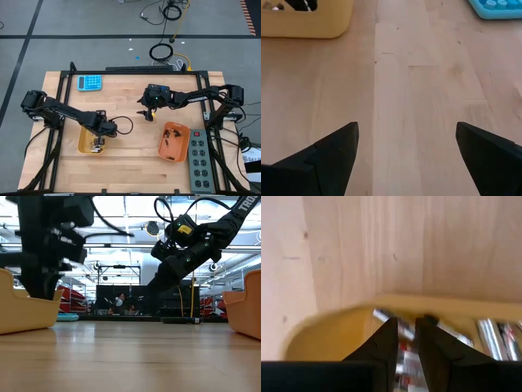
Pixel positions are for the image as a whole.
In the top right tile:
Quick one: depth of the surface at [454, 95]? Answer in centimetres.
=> around 22.0 cm
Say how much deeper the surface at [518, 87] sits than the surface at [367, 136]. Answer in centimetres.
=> around 4.2 cm
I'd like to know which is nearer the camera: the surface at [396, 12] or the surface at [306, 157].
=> the surface at [306, 157]
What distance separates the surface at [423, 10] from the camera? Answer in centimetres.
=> around 32.2 cm
